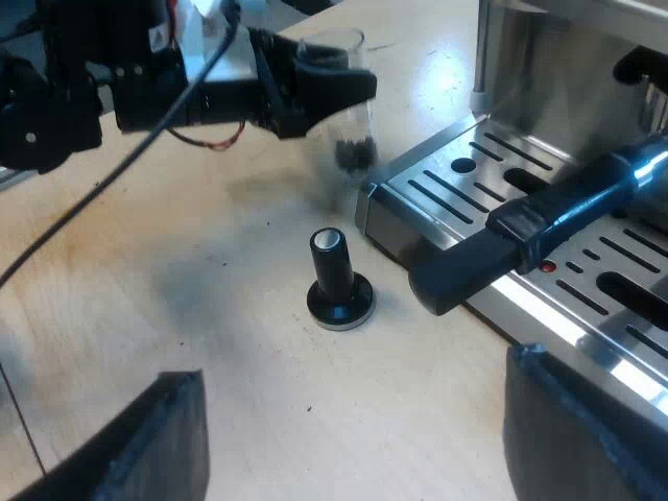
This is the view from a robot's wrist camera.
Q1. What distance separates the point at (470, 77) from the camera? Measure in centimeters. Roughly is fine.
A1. 67 cm

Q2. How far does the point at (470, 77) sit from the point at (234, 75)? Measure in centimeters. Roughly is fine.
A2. 31 cm

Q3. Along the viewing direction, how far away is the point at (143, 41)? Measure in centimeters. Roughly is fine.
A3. 39 cm

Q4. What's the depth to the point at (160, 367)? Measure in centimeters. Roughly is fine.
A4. 46 cm

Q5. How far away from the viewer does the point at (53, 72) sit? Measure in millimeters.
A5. 383 mm

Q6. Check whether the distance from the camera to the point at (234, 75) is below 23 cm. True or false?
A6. false

